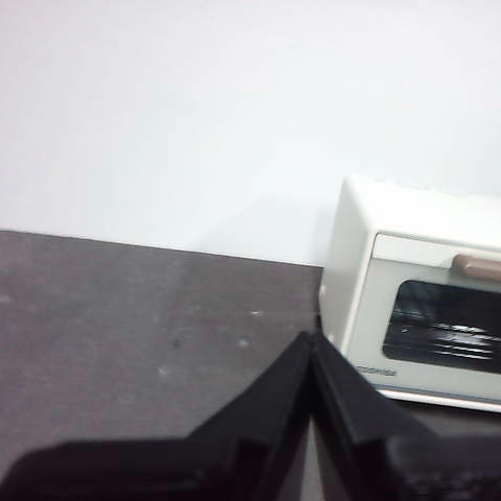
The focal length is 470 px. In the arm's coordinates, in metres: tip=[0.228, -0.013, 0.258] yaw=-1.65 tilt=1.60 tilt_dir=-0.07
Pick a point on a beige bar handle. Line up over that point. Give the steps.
Beige bar handle: at (481, 268)
Going straight down, the gripper lands: below the image
Error right in the image ≈ 0.156 m
Error up in the image ≈ 0.270 m
Image right, in the arm's axes = (cos(yaw), sin(yaw)) = (cos(-1.65), sin(-1.65)) = (-0.079, -0.997)
Image up, in the arm's axes = (-sin(yaw), cos(yaw)) = (0.997, -0.079)
Move = error right · image right + error up · image up = 0.156 · (-0.079, -0.997) + 0.270 · (0.997, -0.079) = (0.257, -0.177) m
Goal = tip + move = (0.228, -0.013) + (0.257, -0.177) = (0.485, -0.190) m
Distance to move = √(0.257² + (-0.177)²) = 0.312 m
Lined up before moving (within 0.02 m)? 0.312 ≥ 0.02, so no
